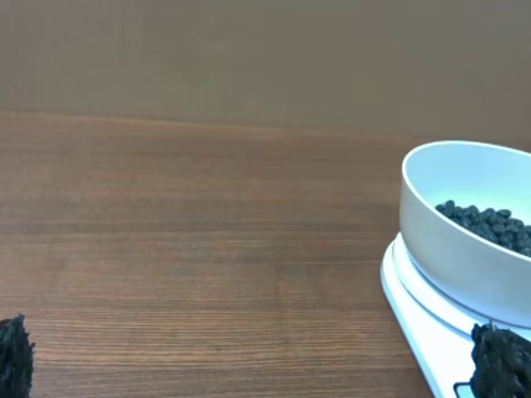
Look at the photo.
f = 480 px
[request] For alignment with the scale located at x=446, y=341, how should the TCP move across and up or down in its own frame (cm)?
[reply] 11.7 cm to the right, 15.2 cm down
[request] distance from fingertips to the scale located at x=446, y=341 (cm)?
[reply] 24.7 cm
